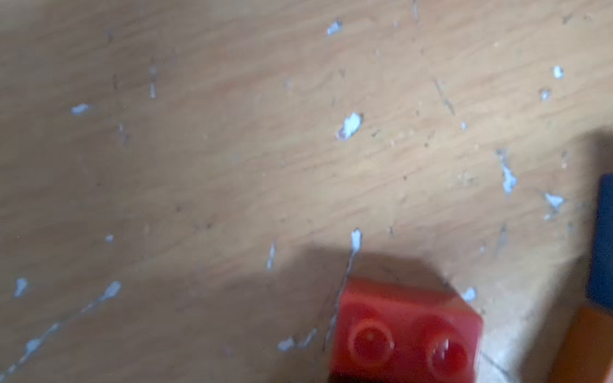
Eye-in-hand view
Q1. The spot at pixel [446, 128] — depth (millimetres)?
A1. The camera is 93 millimetres from the spot at pixel [446, 128].

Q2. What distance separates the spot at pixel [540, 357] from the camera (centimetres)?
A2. Estimated at 8.8 centimetres.

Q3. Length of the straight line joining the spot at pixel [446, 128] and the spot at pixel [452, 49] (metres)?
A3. That's roughly 0.020 metres.

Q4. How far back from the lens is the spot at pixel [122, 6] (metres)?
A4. It's about 0.107 metres away.

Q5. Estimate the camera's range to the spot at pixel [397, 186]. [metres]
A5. Its depth is about 0.095 metres.

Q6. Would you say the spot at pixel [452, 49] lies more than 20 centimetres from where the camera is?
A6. Nope

